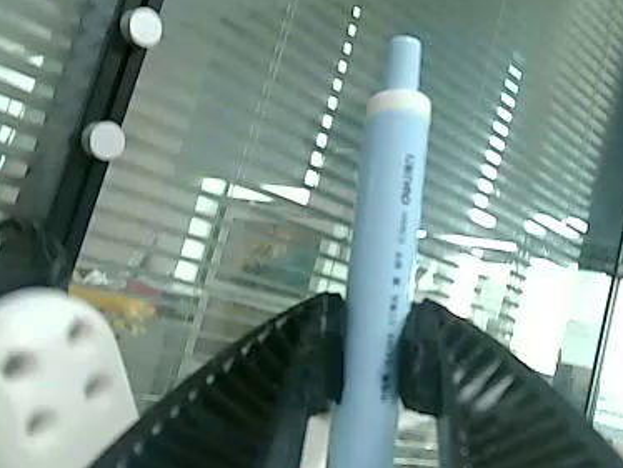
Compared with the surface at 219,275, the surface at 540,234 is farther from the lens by 13 inches.
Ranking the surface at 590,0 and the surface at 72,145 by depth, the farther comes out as the surface at 590,0.
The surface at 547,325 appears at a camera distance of 45 inches.
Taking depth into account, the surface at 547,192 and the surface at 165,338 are 25 inches apart.
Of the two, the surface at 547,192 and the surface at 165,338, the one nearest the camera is the surface at 165,338.
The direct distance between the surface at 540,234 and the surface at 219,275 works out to 22 inches.
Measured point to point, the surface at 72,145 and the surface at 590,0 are 33 inches apart.
